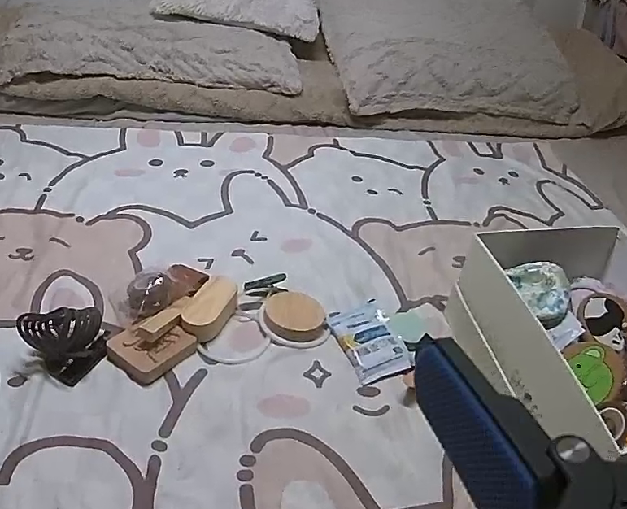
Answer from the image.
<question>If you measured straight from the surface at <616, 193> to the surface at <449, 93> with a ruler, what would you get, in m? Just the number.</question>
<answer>0.444</answer>
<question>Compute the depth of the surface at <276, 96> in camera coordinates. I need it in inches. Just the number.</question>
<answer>38.9</answer>
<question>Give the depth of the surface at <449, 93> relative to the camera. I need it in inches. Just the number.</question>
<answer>42.0</answer>
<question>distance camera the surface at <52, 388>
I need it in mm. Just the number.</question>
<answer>412</answer>
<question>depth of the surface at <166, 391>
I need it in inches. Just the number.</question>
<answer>17.6</answer>
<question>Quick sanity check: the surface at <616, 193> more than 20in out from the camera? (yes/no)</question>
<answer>yes</answer>
